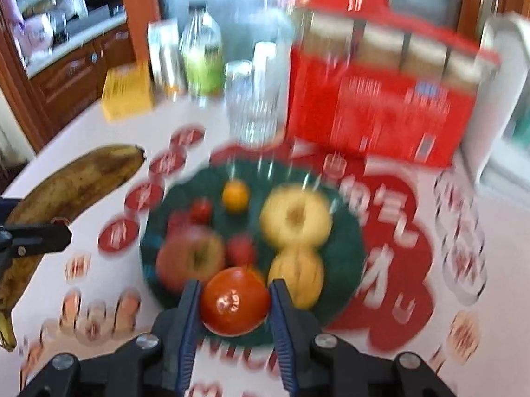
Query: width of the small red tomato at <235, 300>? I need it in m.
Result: Approx. 0.030 m.
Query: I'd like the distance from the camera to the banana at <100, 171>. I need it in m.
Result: Approx. 0.153 m.
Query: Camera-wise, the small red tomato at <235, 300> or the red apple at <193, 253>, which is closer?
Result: The small red tomato.
